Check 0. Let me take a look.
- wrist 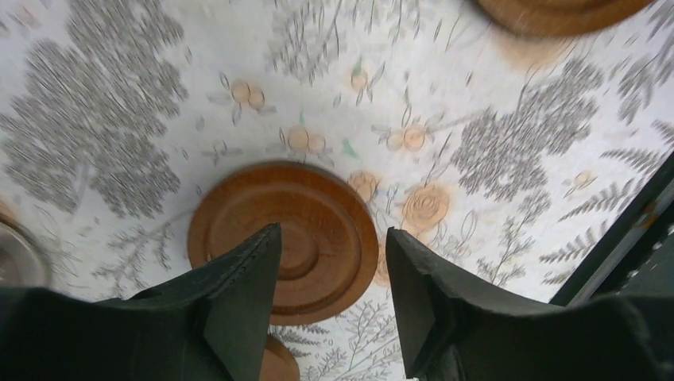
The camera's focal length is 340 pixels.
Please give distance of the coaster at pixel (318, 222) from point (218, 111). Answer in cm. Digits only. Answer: 8
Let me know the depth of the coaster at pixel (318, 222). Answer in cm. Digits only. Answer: 19
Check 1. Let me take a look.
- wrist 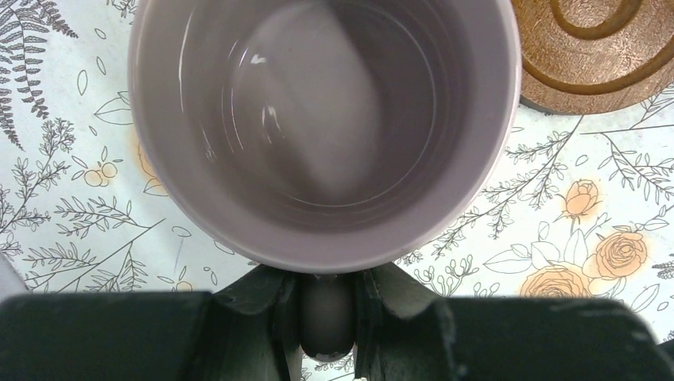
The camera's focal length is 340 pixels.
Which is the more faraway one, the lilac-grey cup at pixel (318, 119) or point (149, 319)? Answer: lilac-grey cup at pixel (318, 119)
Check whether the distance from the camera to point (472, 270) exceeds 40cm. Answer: no
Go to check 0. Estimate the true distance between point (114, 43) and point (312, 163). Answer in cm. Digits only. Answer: 11
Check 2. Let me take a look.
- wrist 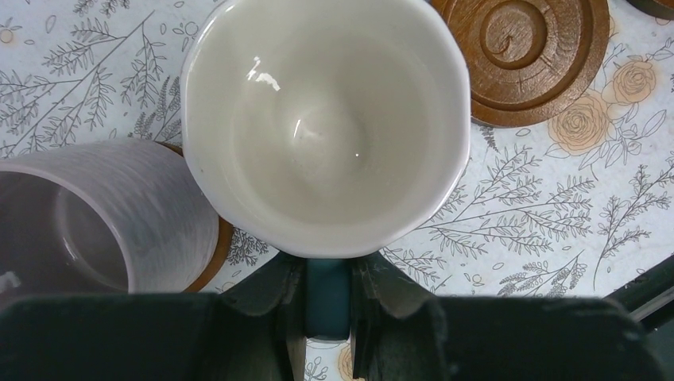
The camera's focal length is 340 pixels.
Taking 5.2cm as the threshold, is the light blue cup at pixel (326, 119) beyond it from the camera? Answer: yes
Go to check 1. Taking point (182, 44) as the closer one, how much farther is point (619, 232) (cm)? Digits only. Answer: 8
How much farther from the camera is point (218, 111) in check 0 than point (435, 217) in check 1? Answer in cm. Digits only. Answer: 9
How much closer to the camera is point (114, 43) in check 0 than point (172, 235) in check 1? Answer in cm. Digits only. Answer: 3
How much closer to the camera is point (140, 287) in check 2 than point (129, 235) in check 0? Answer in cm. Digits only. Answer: 6
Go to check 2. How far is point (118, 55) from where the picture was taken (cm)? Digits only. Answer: 21
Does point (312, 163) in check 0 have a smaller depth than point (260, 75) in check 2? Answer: no
